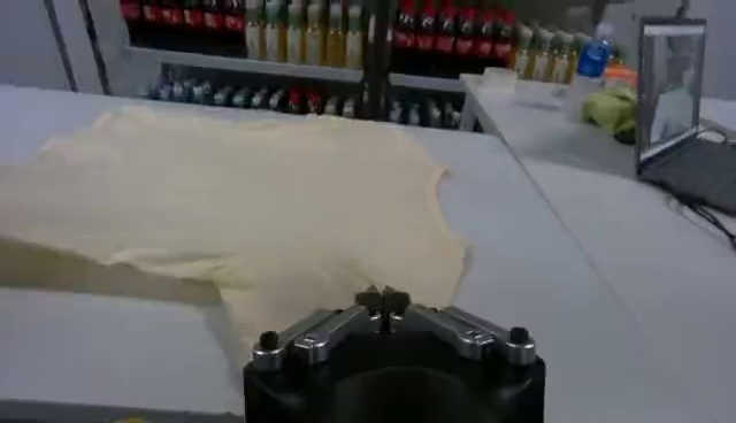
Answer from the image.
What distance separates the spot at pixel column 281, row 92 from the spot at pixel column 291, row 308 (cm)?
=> Best guess: 139.3 centimeters.
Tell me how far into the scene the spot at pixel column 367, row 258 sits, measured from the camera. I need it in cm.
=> Roughly 39.6 centimeters from the viewpoint.
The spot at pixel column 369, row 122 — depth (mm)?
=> Around 738 millimeters.
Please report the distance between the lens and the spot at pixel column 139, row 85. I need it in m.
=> Estimated at 1.495 meters.
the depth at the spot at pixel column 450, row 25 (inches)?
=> About 52.9 inches.
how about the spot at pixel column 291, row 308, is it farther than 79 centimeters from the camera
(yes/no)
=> no
